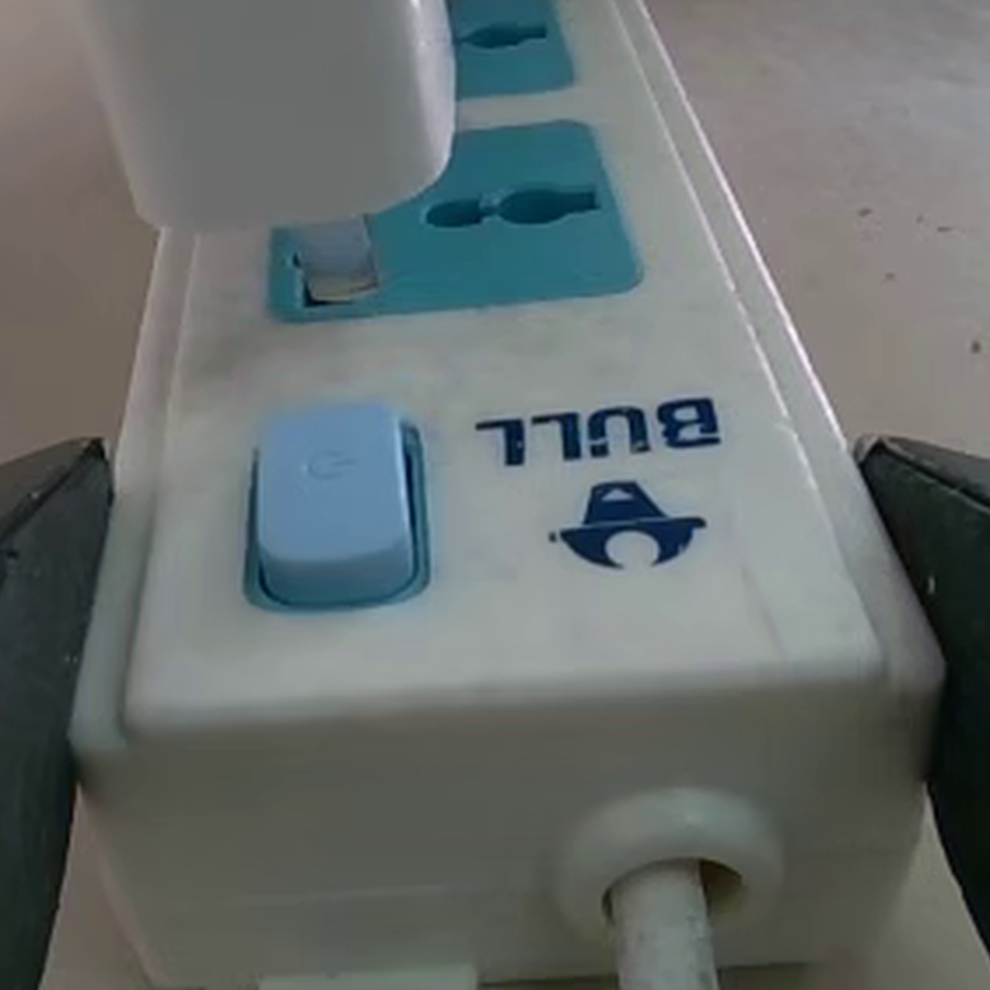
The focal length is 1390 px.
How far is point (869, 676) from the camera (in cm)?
8.3
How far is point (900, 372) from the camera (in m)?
0.153
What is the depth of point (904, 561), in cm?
9.2
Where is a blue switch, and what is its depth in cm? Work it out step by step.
Pixel: (337, 540)
Endpoints: (253, 507), (418, 507)
Size in the image = 418 - 253 = 165 px
Real size: about 1.1 cm
Depth = focal length * real size / size in the image = 1390 * 1.1 / 165 = 9.3 cm
